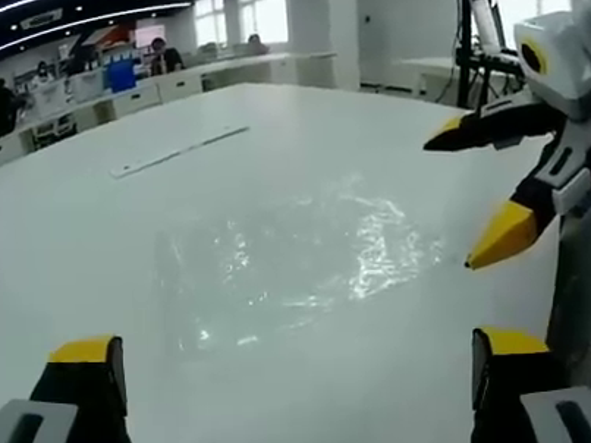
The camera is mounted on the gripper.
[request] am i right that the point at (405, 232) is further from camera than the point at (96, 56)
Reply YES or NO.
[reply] NO
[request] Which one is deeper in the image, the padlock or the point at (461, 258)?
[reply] Not in the image
